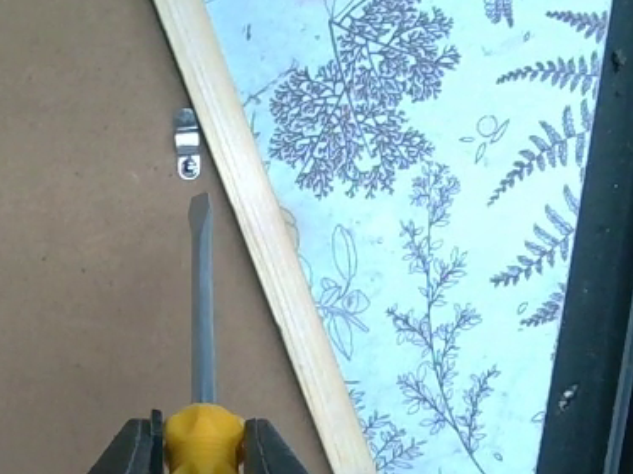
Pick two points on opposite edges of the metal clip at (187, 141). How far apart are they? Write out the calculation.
True span ~ 2.4 cm
Edges: (187, 109), (187, 180)
Span in pixels = 180 - 109 = 71 px
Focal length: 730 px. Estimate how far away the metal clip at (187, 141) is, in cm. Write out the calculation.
Depth = focal length * true span / span in pixels = 730 * 2.4 / 71 = 24.7 cm
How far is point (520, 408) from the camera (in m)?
0.28
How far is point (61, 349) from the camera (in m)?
0.26
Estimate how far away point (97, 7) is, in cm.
24.5
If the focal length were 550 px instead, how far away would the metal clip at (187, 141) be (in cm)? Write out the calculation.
Depth = focal length * true span / span in pixels = 550 * 2.4 / 71 = 18.6 cm
